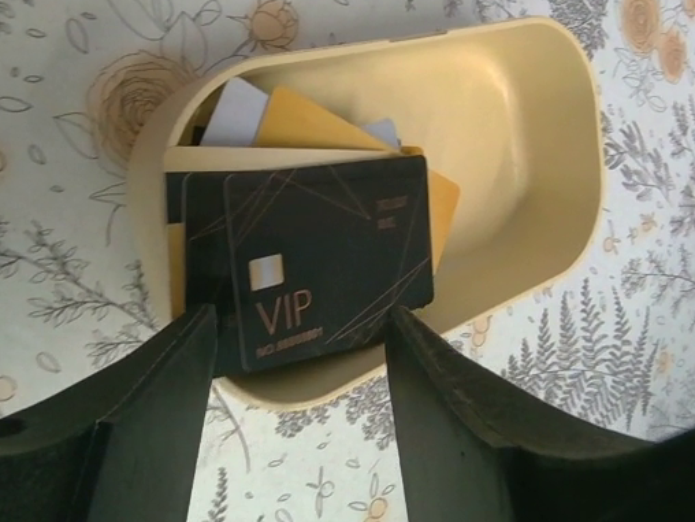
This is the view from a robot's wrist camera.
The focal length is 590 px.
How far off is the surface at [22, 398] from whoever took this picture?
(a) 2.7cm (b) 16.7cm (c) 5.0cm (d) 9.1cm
b
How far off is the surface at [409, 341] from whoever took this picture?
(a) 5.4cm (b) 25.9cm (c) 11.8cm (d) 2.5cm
c
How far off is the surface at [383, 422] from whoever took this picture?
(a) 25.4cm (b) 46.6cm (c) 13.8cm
a
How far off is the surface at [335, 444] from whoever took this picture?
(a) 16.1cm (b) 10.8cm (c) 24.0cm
c
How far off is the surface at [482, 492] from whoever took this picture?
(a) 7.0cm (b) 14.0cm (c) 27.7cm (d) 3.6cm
a
